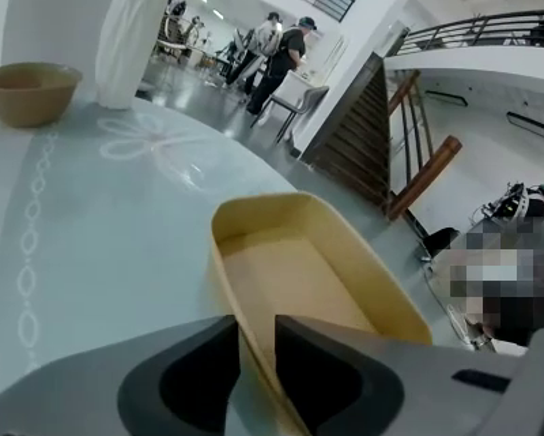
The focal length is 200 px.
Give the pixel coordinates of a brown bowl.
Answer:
[29, 91]

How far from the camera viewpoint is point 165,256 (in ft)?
0.443

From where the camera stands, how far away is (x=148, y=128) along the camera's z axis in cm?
23.8

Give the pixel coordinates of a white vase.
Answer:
[133, 32]

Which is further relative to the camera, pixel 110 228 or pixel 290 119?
pixel 290 119

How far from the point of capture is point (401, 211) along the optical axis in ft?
7.855

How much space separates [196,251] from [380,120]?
363.8 centimetres

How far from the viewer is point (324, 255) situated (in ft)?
0.539

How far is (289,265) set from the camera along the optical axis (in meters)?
0.155

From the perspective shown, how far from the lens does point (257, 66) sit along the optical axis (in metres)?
2.310

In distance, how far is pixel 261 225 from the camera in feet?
0.535

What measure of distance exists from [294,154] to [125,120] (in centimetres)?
207.1

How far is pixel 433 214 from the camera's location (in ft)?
9.520

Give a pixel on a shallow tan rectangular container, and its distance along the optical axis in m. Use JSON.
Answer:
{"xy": [313, 277], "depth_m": 0.154}

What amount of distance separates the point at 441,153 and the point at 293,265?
2.723 m

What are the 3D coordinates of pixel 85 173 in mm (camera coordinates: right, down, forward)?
(-163, -39, 139)

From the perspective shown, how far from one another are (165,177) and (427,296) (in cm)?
218.7

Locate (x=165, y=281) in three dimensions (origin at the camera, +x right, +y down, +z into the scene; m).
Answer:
(-0.070, 0.042, 0.123)

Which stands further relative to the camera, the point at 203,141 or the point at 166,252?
the point at 203,141

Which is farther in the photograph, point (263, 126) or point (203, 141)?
point (263, 126)
